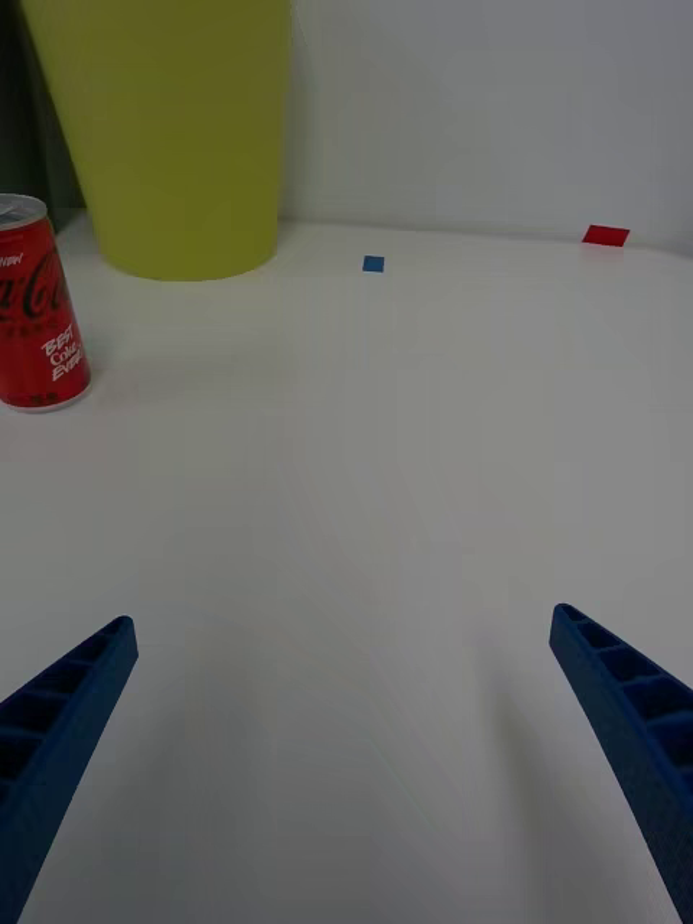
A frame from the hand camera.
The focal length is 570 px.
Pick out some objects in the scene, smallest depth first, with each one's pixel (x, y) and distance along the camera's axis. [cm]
- red soda can: [44, 365], 30.1 cm
- yellow-green bucket: [171, 111], 38.2 cm
- blue square sticker: [371, 263], 52.8 cm
- red square sticker: [596, 234], 61.4 cm

